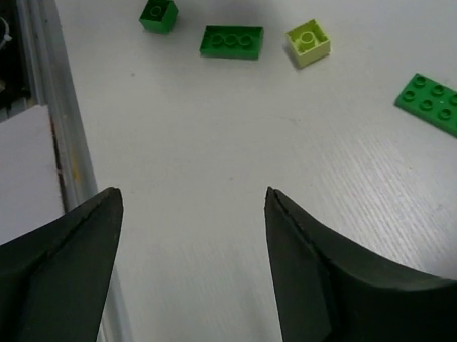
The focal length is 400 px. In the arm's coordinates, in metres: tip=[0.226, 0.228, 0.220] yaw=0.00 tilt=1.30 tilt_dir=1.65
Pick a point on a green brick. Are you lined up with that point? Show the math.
Green brick: at (437, 104)
Spot straight below the gripper: (273, 266)
Error right in the image ≈ 0.146 m
Error up in the image ≈ 0.124 m
Image right, in the arm's axes = (cos(yaw), sin(yaw)) = (cos(0.00), sin(0.00)) = (1.000, 0.000)
Image up, in the arm's axes = (-sin(yaw), cos(yaw)) = (0.000, 1.000)
Move = error right × image right + error up × image up = 0.146 × (1.000, 0.000) + 0.124 × (0.000, 1.000) = (0.146, 0.124) m
Goal = tip + move = (0.226, 0.228) + (0.146, 0.124) = (0.372, 0.352) m
Length of the move = √(0.146² + 0.124²) = 0.192 m
Lined up (within 0.02 m)? 0.192 ≥ 0.02, so no
